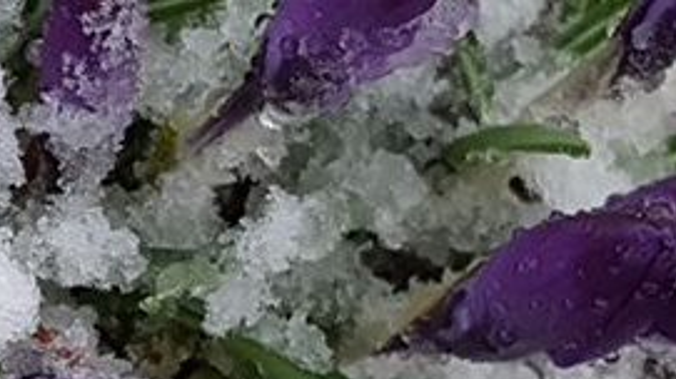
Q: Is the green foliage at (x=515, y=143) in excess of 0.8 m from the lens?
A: no
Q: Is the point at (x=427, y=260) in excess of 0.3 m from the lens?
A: yes
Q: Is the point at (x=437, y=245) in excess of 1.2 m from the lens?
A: no
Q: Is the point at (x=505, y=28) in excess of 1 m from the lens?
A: no
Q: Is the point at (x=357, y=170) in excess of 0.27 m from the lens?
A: yes
